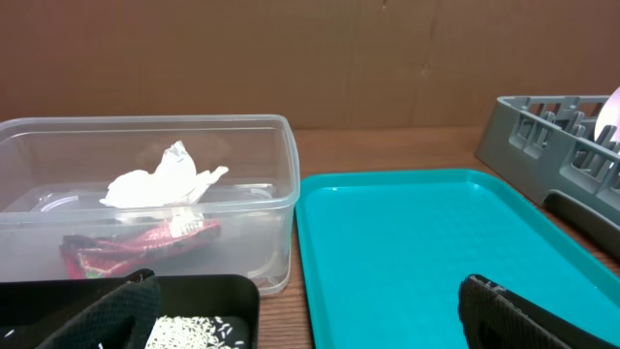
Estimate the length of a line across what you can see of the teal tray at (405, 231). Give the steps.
Physical size ≈ 30.6 cm
Edges: (302, 262), (591, 256)
Size in pixels = √((591 − 302)² + (262 − 256)²) = 289 px
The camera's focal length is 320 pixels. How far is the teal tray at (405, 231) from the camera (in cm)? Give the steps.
Depth = focal length × physical size / size in pixels = 320 × 30.6 / 289 = 33.9 cm
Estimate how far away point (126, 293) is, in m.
0.079
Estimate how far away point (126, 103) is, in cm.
56.8
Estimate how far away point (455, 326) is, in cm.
27.0
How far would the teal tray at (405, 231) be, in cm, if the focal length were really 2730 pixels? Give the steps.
Depth = focal length × physical size / size in pixels = 2730 × 30.6 / 289 = 289.1 cm
